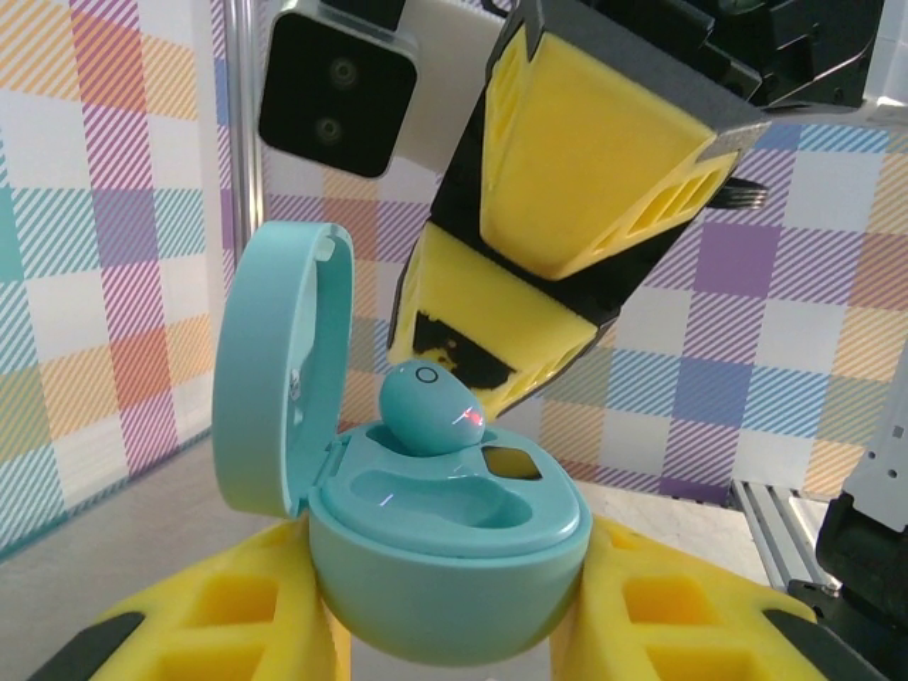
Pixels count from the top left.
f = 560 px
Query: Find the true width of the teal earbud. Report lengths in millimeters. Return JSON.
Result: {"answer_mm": 18}
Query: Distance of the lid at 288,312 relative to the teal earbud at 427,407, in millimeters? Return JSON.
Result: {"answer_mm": 35}
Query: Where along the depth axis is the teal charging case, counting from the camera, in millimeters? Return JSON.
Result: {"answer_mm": 64}
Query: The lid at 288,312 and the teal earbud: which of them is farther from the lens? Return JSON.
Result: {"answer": "teal earbud"}
